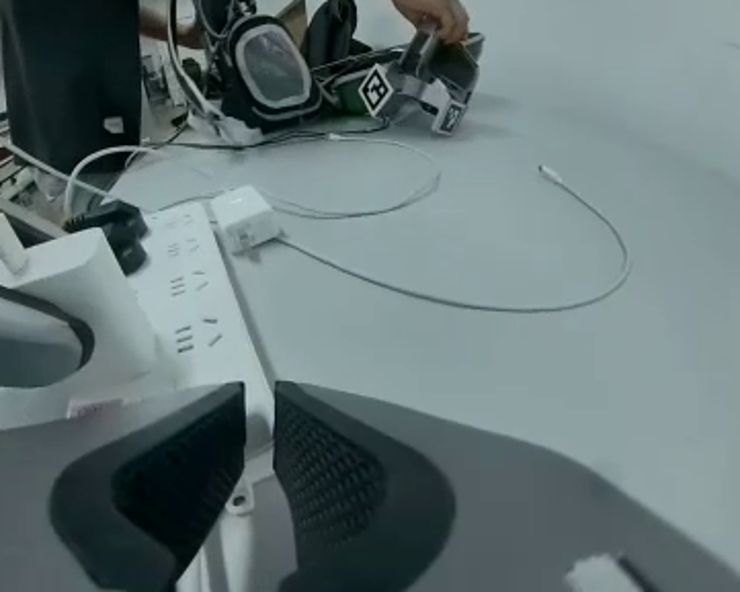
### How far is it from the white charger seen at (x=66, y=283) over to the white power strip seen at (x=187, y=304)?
7.9 centimetres

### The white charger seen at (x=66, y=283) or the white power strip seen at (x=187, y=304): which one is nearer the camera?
the white charger

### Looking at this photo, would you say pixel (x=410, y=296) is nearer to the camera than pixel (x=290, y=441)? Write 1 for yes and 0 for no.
0

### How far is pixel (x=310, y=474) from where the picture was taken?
9.1 centimetres

